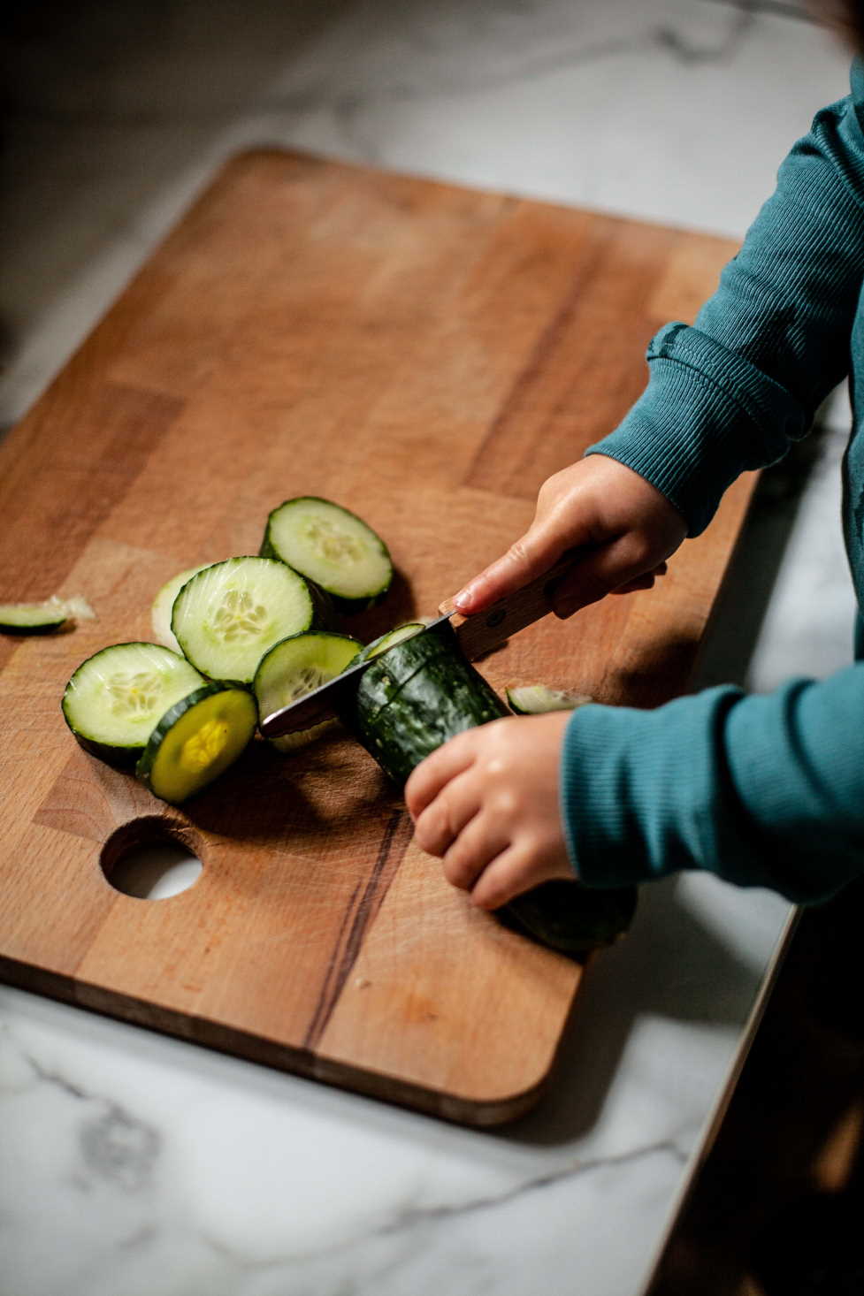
Operator: How much distance separates the camera from the knife, in meters?
Robot: about 0.637 meters
Operator: What distance separates the wooden knife handle from the camera, in meters?
Robot: about 0.643 meters
Operator: Let me know the depth of the cucumber seen at (439,713). Answer in meters.
Robot: about 0.607 meters
Operator: From the camera's point of view, is point (87,701) more than 0.3 meters away? True or false?
Robot: true
Operator: point (418,363) or point (112,826) nearer to camera
Robot: point (112,826)
Operator: Say the depth of point (302,790). Answer in meters.
Robot: about 0.633 meters
